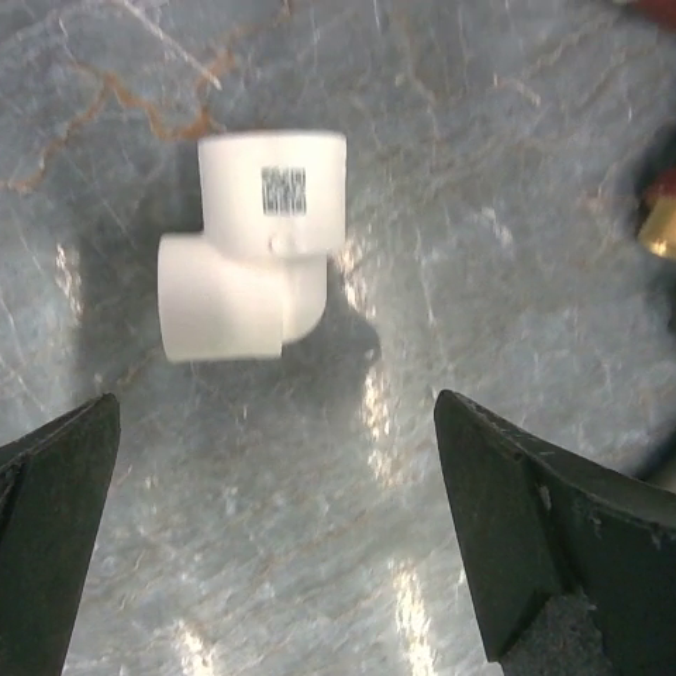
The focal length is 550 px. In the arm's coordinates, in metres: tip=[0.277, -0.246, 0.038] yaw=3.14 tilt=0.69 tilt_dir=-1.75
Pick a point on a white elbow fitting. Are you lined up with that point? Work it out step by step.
White elbow fitting: at (241, 282)
Where the gripper would land, going straight down: (265, 381)
Gap right in the image ≈ -0.008 m
Gap up in the image ≈ 0.034 m
Image right, in the arm's axes = (cos(yaw), sin(yaw)) = (cos(3.14), sin(3.14)) = (-1.000, 0.002)
Image up, in the arm's axes = (-sin(yaw), cos(yaw)) = (-0.002, -1.000)
Move = gap right × image right + gap up × image up = -0.008 × (-1.000, 0.002) + 0.034 × (-0.002, -1.000) = (0.008, -0.034) m
New position = tip + move = (0.277, -0.246) + (0.008, -0.034) = (0.285, -0.280) m
Distance to move = √(0.008² + (-0.034)²) = 0.035 m
Lined up (within 0.02 m)? 0.035 ≥ 0.02, so no
